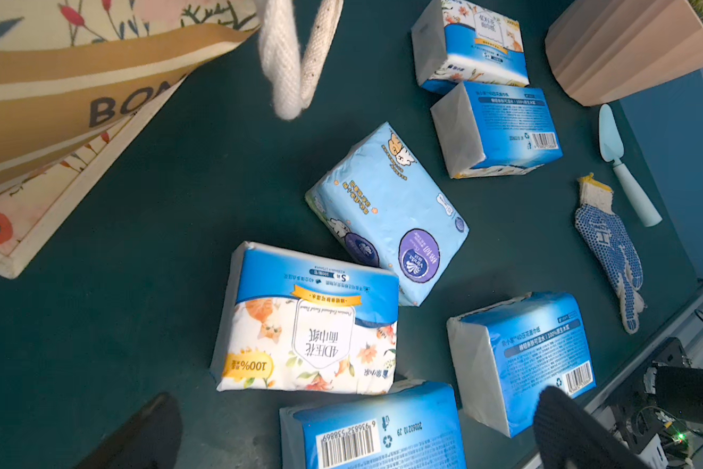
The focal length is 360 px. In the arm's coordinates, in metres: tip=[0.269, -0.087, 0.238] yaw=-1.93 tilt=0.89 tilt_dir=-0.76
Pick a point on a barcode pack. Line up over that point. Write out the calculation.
Barcode pack: at (495, 122)
Where the gripper would land: (251, 345)
Gap right in the image ≈ 0.243 m
Gap up in the image ≈ 0.204 m
Image right, in the arm's axes = (cos(yaw), sin(yaw)) = (cos(-1.93), sin(-1.93)) = (-0.352, -0.936)
Image up, in the arm's axes = (-sin(yaw), cos(yaw)) = (0.936, -0.352)
Move = gap right * image right + gap up * image up = 0.243 * (-0.352, -0.936) + 0.204 * (0.936, -0.352) = (0.105, -0.299) m
Goal = tip + move = (0.269, -0.087) + (0.105, -0.299) = (0.374, -0.386) m
Length of the move = sqrt(0.105^2 + (-0.299)^2) = 0.317 m
Lined up before moving (within 0.02 m)? 0.317 >= 0.02, so no
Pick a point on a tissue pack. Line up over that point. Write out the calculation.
Tissue pack: at (519, 346)
Where the gripper would land: (251, 345)
Gap right in the image ≈ 0.241 m
Gap up in the image ≈ -0.009 m
Image right, in the arm's axes = (cos(yaw), sin(yaw)) = (cos(-1.93), sin(-1.93)) = (-0.352, -0.936)
Image up, in the arm's axes = (-sin(yaw), cos(yaw)) = (0.936, -0.352)
Move = gap right * image right + gap up * image up = 0.241 * (-0.352, -0.936) + (-0.009) * (0.936, -0.352) = (-0.093, -0.222) m
Goal = tip + move = (0.269, -0.087) + (-0.093, -0.222) = (0.176, -0.309) m
Length of the move = sqrt((-0.093)^2 + (-0.222)^2) = 0.241 m
Lined up before moving (within 0.02 m)? 0.241 >= 0.02, so no
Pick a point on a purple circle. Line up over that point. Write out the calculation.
Purple circle: at (417, 251)
Where the gripper would land: (251, 345)
Gap right in the image ≈ 0.139 m
Gap up in the image ≈ 0.067 m
Image right, in the arm's axes = (cos(yaw), sin(yaw)) = (cos(-1.93), sin(-1.93)) = (-0.352, -0.936)
Image up, in the arm's axes = (-sin(yaw), cos(yaw)) = (0.936, -0.352)
Move = gap right * image right + gap up * image up = 0.139 * (-0.352, -0.936) + 0.067 * (0.936, -0.352) = (0.014, -0.154) m
Goal = tip + move = (0.269, -0.087) + (0.014, -0.154) = (0.283, -0.241) m
Length of the move = sqrt(0.014^2 + (-0.154)^2) = 0.155 m
Lined up before moving (within 0.02 m)? 0.155 >= 0.02, so no
